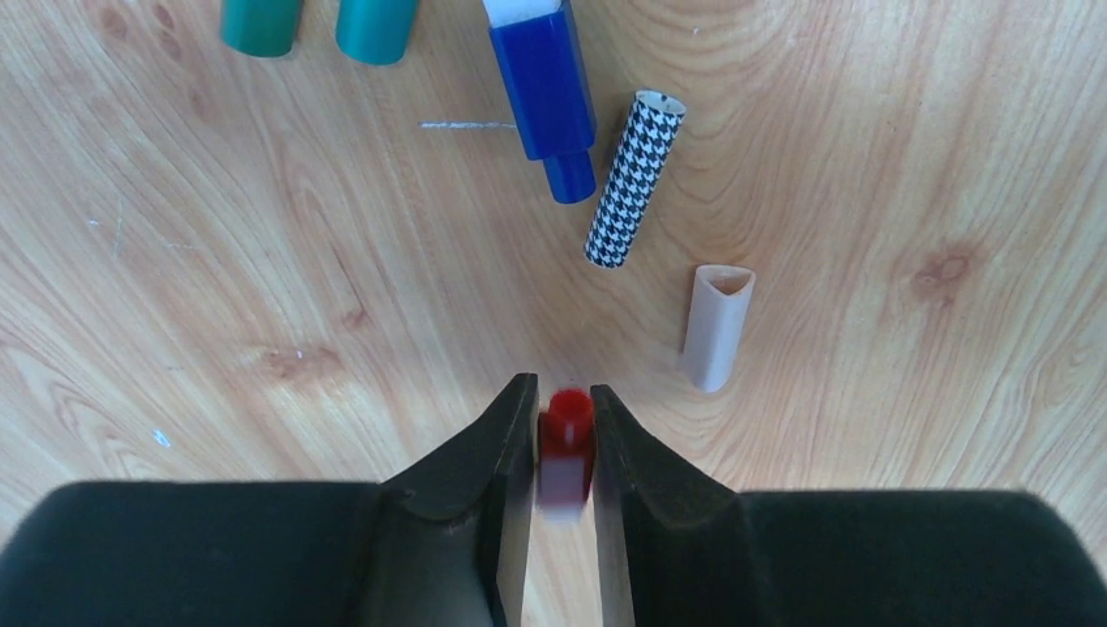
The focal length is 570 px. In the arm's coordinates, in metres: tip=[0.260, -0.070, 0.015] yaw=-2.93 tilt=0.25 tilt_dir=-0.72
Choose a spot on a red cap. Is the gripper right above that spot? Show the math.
Red cap: pixel (567, 451)
Going straight down, the gripper lands at: (560, 389)
Error right in the picture ≈ 0.005 m
Error up in the picture ≈ 0.005 m (measured in the arm's xy plane; from this camera angle, the point appears below the landing spot)
Picture right, in the arm's axes = (cos(yaw), sin(yaw)) = (cos(-2.93), sin(-2.93)) = (-0.978, -0.210)
Picture up, in the arm's axes = (-sin(yaw), cos(yaw)) = (0.210, -0.978)
Move = error right × picture right + error up × picture up = 0.005 × (-0.978, -0.210) + 0.005 × (0.210, -0.978) = (-0.004, -0.006) m
Target = tip + move = (0.260, -0.070) + (-0.004, -0.006) = (0.256, -0.076) m
Length of the move = √((-0.004)² + (-0.006)²) = 0.007 m
Lined up (within 0.02 m)? 0.007 < 0.02, so yes
